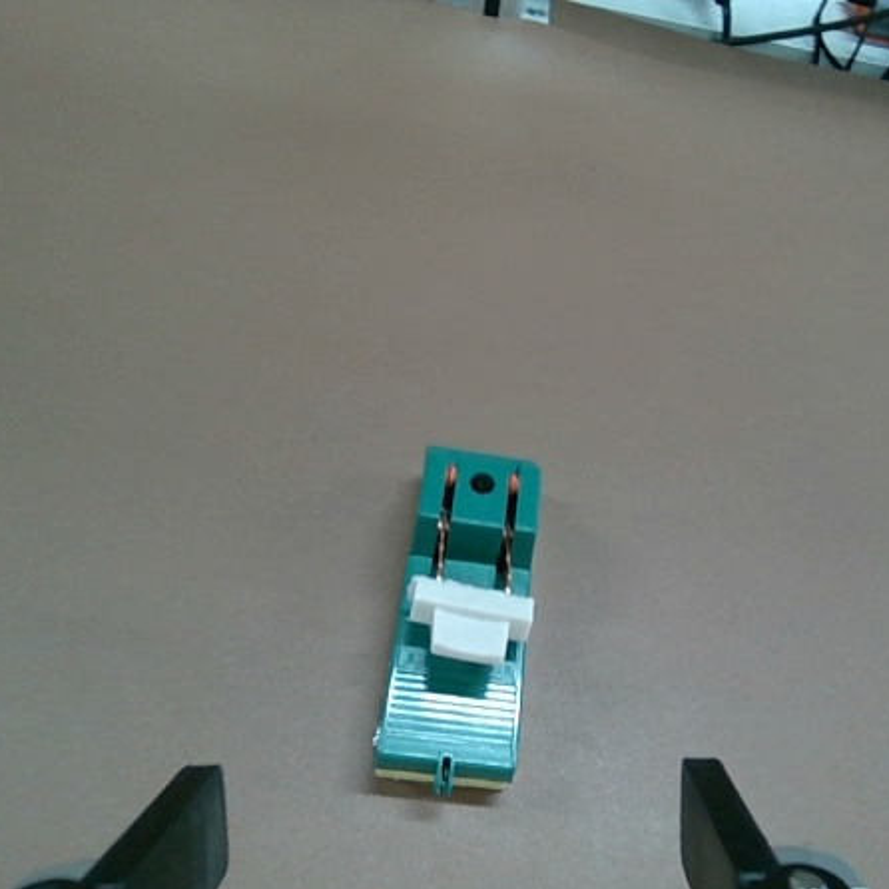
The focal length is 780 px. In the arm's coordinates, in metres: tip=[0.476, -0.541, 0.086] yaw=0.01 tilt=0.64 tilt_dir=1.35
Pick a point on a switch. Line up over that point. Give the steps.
Switch: pixel (463, 628)
Where the gripper would land: (428, 833)
Offset right in the picture ≈ 0.005 m
Offset up in the picture ≈ 0.050 m
Picture right, in the arm's axes = (cos(yaw), sin(yaw)) = (cos(0.01), sin(0.01)) = (1.000, 0.010)
Picture up, in the arm's axes = (-sin(yaw), cos(yaw)) = (-0.010, 1.000)
Move = offset right × picture right + offset up × picture up = 0.005 × (1.000, 0.010) + 0.050 × (-0.010, 1.000) = (0.005, 0.050) m
New position = tip + move = (0.476, -0.541) + (0.005, 0.050) = (0.481, -0.491) m
Length of the move = √(0.005² + 0.050²) = 0.050 m
Lined up before moving (within 0.02 m)? 0.050 ≥ 0.02, so no
